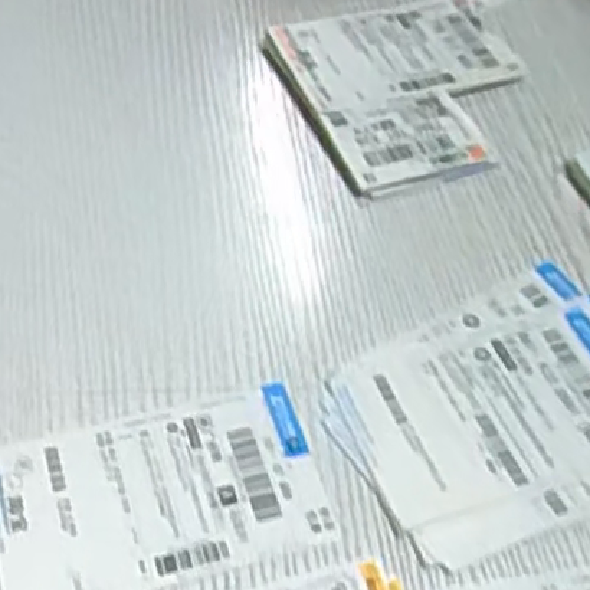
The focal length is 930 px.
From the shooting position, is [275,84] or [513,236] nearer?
[513,236]

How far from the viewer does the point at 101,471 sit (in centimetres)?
37.1

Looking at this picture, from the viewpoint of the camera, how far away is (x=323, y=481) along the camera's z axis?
1.239 feet

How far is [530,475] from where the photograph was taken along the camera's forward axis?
1.267ft

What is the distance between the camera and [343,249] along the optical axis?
0.454 meters

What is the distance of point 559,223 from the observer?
19.09 inches

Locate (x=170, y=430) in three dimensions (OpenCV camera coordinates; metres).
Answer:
(-0.052, 0.057, 0.386)

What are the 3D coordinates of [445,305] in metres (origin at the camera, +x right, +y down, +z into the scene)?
(0.070, 0.005, 0.436)

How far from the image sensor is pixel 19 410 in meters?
0.382

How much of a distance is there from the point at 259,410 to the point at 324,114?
184 millimetres

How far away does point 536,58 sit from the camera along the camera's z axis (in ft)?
1.863

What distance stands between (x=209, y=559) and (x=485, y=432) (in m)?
0.130

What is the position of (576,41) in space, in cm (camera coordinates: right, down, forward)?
(17.2, -15.5, 58.6)

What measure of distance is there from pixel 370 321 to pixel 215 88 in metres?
0.180

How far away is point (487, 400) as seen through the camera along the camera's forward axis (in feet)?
1.339

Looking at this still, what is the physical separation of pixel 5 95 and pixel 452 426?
0.305 m

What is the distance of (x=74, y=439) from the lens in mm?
378

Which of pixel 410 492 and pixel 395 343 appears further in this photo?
pixel 395 343

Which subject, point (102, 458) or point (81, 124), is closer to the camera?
point (102, 458)

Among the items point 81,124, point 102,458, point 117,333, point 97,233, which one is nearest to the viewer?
point 102,458

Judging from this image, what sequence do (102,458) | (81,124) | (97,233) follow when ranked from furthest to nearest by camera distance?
(81,124) > (97,233) > (102,458)

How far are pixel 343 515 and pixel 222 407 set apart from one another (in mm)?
69

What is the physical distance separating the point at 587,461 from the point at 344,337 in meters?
0.115
